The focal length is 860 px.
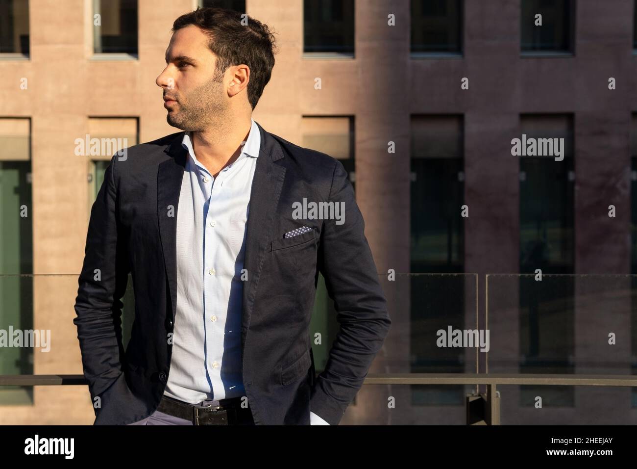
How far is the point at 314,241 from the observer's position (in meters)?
2.85

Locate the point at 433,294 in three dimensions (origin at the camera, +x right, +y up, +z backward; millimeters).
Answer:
(814, -420, -6078)

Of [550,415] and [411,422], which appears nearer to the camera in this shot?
[550,415]

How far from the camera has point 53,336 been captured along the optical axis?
5.96 m

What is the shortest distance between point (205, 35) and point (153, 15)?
9.42 meters

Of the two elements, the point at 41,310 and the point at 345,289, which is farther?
the point at 41,310

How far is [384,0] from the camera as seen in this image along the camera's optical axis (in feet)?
38.4

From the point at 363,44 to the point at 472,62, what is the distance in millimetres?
1489

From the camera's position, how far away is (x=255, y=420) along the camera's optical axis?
2.71 metres

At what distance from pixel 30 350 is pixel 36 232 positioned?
6420 mm

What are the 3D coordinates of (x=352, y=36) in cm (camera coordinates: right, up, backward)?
(47, 274, -1194)

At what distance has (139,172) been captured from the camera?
113 inches

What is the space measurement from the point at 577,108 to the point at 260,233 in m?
9.74

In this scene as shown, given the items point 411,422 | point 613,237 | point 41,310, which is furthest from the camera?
point 613,237

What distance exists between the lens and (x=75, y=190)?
11789 mm

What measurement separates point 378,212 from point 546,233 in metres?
2.34

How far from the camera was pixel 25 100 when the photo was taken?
38.8 ft

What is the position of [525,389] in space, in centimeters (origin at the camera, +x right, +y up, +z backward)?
(166, -124, -693)

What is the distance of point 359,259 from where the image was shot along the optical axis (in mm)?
2914

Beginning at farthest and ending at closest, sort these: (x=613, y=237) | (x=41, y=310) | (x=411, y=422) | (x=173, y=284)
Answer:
1. (x=613, y=237)
2. (x=411, y=422)
3. (x=41, y=310)
4. (x=173, y=284)

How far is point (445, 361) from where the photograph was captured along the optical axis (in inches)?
240

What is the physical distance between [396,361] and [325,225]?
3.39m

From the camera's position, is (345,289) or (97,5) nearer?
(345,289)
